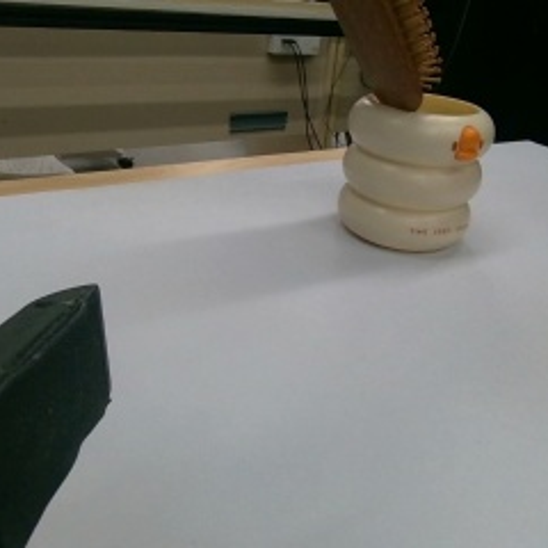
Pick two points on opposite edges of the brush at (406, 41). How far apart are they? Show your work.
True size: about 4.8 cm
Edges: (359, 61), (433, 30)
Size in pixels = sqrt((433 - 359)^2 + (61 - 30)^2) = 80 px
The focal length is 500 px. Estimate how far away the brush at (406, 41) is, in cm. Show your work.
Distance = focal length * true size / size in pixels = 500 * 4.8 / 80 = 30.0 cm
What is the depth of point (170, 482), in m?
0.185
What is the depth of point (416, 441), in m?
0.212
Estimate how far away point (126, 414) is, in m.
0.211
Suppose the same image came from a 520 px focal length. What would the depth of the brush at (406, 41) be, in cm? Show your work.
Distance = focal length * true size / size in pixels = 520 * 4.8 / 80 = 31.2 cm
